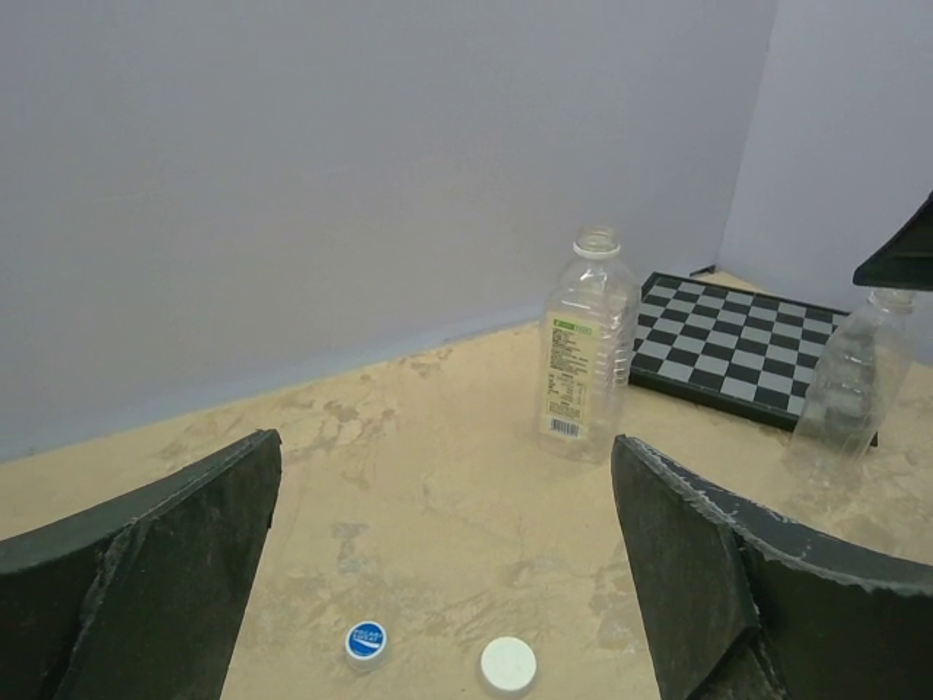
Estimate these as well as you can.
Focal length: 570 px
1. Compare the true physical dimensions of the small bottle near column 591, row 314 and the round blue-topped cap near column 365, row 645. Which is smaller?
the round blue-topped cap
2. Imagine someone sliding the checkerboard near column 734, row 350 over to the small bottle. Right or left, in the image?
left
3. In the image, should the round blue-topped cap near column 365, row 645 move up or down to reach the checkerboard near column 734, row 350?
up
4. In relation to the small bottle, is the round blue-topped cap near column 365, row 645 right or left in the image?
left
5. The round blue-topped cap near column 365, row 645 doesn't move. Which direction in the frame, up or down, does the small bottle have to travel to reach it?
down
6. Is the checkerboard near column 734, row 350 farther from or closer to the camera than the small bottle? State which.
farther
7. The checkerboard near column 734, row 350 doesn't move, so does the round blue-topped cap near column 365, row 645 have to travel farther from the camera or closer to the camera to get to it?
farther
